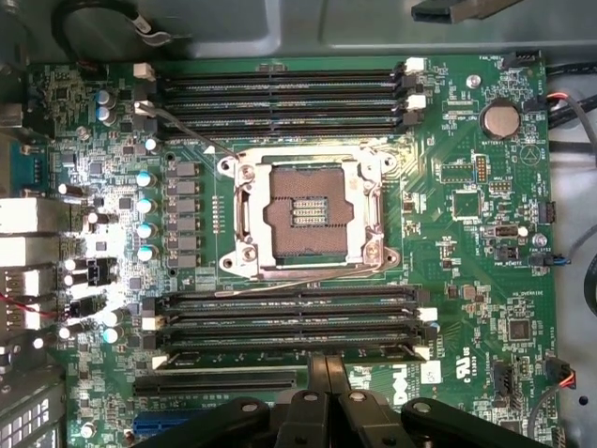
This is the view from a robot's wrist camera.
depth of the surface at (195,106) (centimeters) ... 21.5
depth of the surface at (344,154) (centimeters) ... 21.5
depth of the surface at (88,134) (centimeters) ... 21.5
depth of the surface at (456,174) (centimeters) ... 21.7
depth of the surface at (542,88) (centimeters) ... 21.9
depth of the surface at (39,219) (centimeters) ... 18.7
